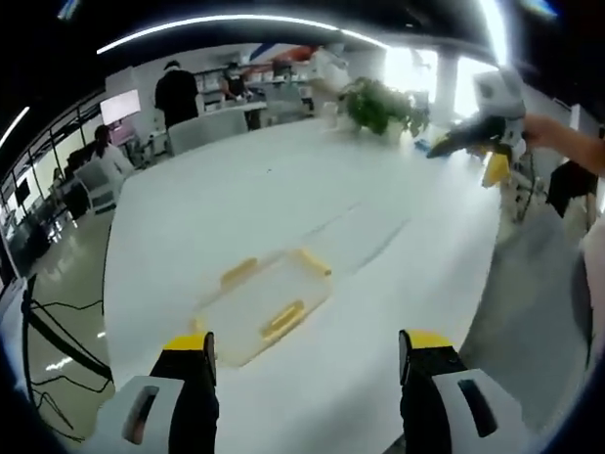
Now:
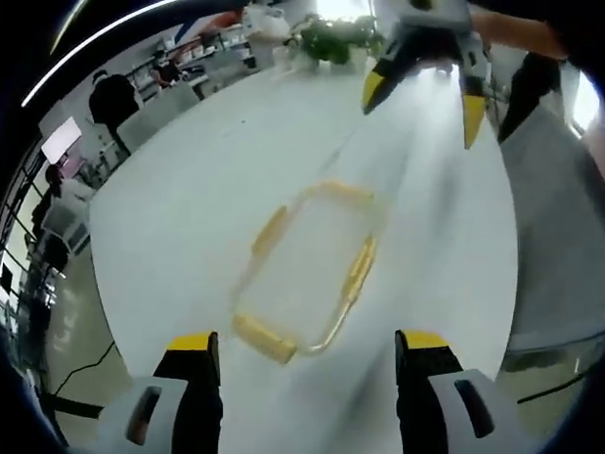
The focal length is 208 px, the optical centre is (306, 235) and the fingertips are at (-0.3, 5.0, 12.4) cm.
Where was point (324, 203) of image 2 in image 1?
[289, 265]
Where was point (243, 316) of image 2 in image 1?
[198, 322]
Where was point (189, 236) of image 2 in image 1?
[187, 252]
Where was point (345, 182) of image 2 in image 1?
[313, 254]
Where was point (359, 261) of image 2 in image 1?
[282, 317]
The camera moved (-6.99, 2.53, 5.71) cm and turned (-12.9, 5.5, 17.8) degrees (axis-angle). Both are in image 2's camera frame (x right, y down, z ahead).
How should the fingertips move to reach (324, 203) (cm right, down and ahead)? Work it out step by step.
Same point in image 1: (289, 265)
Lens distortion: small
Corrected for the turn = (289, 265) rotated by (12.9, -5.5, -17.8) degrees = (272, 226)
Parallax in x = 272 − 324 = -52 px
Pixels from centre = 272 − 306 = -34 px
Depth = (focal length × move right − pixels from centre × move ahead) / parallax = (208 × (-6.99) − (-34) × 5.71) / (-52) = (-1453.92 − (-194.14)) / (-52) = -1259.78 / (-52) = 24.2 cm
Right of the camera = (x − centre x) × depth / focal length = (324 − 306) × 24.2 / 208 = 2.1 cm
Down from the camera = (y − centre y) × depth / focal length = (203 − 235) × 24.2 / 208 = -3.7 cm
From the fingertips = (right, down, depth) − fingertips = (2.1, -3.7, 24.2) − (-0.3, 5.0, 12.4) = (2.4, -8.7, 11.8) cm
If I closed now, would that point be between the fingertips? no
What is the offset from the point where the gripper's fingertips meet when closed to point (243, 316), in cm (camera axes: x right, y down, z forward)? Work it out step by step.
Same point in image 1: (198, 322)
Lens distortion: too large to triangulate
Estimated depth ≈ 18.4 cm
Right of the camera ≈ -6.0 cm
Down from the camera ≈ 7.9 cm
From the fingertips = (right, down, depth) − fingertips = (-6.0, 7.9, 18.4) − (-0.3, 5.0, 12.4) = (-5.7, 2.9, 6.0) cm
If I closed now, would that point be between the fingertips? no
